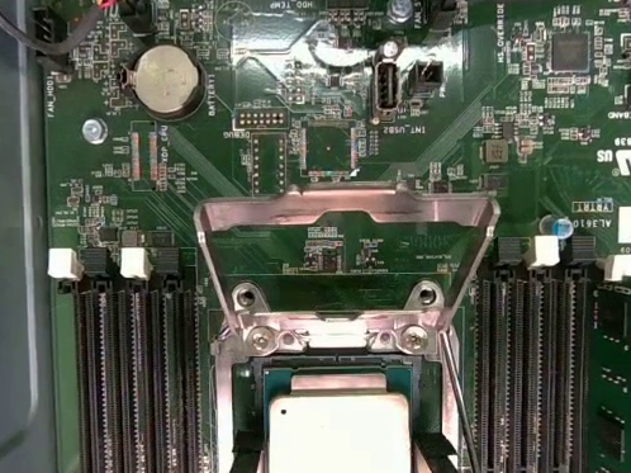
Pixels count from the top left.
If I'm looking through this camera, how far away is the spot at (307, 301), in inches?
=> ~6.2 inches
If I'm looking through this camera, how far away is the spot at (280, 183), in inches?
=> ~6.0 inches
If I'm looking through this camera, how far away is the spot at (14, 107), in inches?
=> ~5.7 inches
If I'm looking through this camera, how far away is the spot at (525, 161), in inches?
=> ~6.1 inches
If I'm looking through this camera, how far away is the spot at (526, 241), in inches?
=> ~6.1 inches
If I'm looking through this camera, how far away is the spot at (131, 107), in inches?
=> ~6.1 inches
